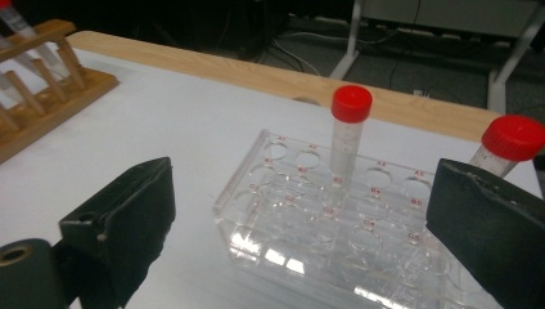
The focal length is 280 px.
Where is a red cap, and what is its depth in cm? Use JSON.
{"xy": [352, 99], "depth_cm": 14.6}
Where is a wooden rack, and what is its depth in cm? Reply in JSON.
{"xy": [35, 116], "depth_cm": 33.5}
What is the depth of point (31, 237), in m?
0.242
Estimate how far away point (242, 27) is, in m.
1.533
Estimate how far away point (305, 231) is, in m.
0.161
